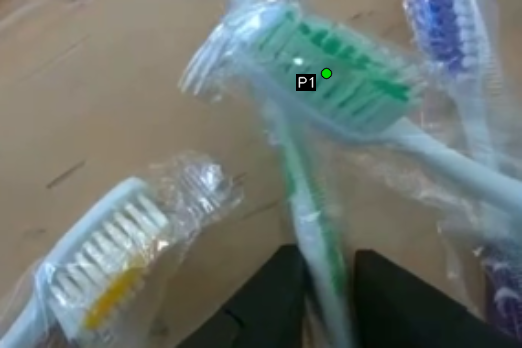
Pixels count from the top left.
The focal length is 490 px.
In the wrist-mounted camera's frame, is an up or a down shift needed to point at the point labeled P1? Up.
